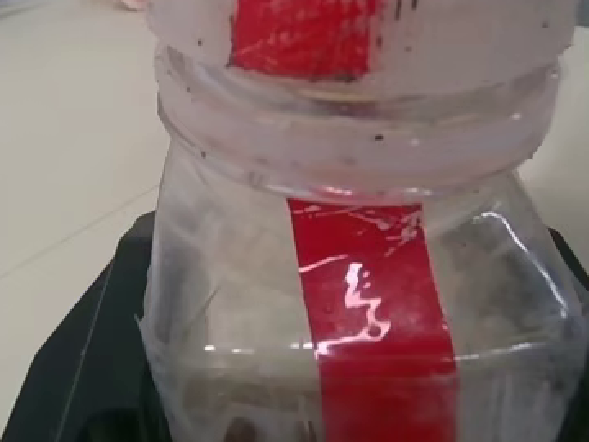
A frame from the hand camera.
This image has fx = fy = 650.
How far off is the spot at (560, 370) from whoever took this picture? -> 6.2 cm.
Would you say the spot at (378, 230) sits under 10 cm away from the camera? -> Yes.
How far would I have to move to get from the spot at (378, 230) to the spot at (251, 423) in a straight line? -> 2.1 cm.
Please compute the straight-line distance between the spot at (545, 102) and the spot at (416, 195). -> 1.6 cm.
Compute the depth of the spot at (416, 195) in camera coordinates. -> 6.1 cm.
